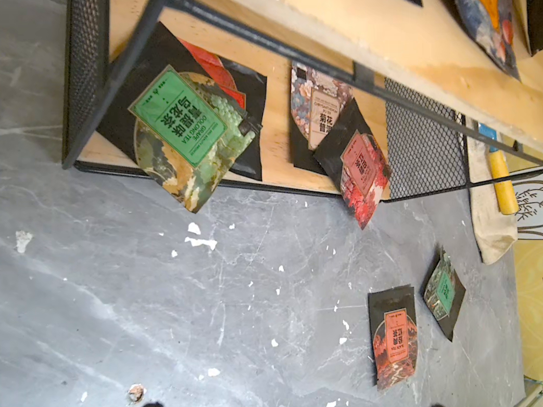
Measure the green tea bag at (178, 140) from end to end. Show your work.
Real size: about 7.2 cm
Edges: (149, 174), (222, 91)
Size in the image = sqrt((222 - 149)^2 + (174 - 91)^2) = 111 px
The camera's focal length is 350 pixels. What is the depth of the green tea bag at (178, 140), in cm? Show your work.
Depth = focal length * real size / size in the image = 350 * 7.2 / 111 = 22.7 cm
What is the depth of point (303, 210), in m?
0.311
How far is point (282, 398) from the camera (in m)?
0.280
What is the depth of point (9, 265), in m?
0.180
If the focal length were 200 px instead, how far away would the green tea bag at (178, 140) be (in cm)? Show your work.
Depth = focal length * real size / size in the image = 200 * 7.2 / 111 = 13.0 cm
